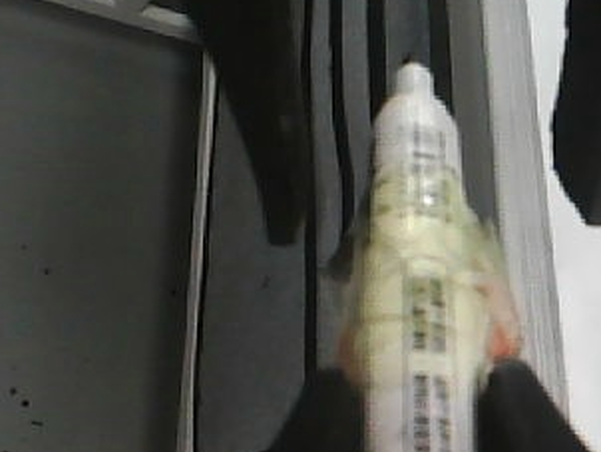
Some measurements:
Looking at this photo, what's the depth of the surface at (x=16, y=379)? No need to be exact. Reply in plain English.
It's about 108 cm away.
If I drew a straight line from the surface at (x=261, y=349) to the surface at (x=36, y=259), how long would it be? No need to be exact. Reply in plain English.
Roughly 59 cm in a straight line.
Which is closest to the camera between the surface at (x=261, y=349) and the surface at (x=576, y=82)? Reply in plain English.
Going with the surface at (x=576, y=82).
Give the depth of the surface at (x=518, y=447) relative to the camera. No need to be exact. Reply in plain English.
The depth is 9 cm.
